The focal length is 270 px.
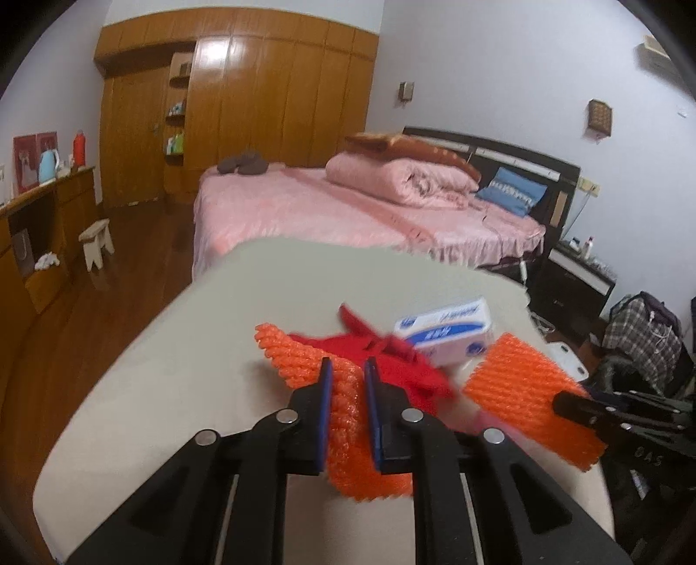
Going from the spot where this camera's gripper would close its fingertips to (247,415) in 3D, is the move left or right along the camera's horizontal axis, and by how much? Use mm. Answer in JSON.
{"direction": "left", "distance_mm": 84}

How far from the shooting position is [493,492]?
0.05 m

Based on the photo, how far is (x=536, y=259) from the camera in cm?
138.6

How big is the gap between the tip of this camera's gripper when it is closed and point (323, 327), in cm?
18.1

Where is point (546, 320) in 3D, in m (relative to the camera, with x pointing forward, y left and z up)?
(1.332, -1.250, -0.155)

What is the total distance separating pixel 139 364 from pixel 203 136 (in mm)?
3032

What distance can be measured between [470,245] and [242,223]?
871mm

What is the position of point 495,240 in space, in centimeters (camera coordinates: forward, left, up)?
(110.9, -70.0, 26.5)

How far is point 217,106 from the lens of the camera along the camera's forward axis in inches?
82.34

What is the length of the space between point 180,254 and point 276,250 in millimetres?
1478

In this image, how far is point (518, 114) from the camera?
55.59 inches

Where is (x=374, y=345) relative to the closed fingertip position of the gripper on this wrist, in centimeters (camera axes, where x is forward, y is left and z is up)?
(11.7, -2.5, -1.2)

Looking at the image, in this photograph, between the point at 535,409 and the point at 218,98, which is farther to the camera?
the point at 218,98

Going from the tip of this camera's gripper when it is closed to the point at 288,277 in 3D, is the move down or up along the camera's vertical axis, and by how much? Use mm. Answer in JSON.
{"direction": "up", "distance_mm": 63}

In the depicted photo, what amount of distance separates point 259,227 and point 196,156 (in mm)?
2523

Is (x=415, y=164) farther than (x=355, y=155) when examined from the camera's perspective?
No

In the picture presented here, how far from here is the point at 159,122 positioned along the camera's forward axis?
207.2 cm

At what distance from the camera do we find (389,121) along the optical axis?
267.2cm

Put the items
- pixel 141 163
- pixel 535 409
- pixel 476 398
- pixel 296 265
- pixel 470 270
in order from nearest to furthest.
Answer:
pixel 535 409 → pixel 476 398 → pixel 296 265 → pixel 470 270 → pixel 141 163

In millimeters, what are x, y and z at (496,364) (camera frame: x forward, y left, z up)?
(180, -116, -54)

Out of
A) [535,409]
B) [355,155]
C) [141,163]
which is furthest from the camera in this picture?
[141,163]

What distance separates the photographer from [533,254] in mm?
1387

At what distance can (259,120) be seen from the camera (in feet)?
7.98

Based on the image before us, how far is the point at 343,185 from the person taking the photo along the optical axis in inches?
55.00

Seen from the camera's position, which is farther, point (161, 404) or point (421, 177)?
point (421, 177)

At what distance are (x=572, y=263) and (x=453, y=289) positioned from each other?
1332 millimetres

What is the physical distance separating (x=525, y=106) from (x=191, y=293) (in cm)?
241.1
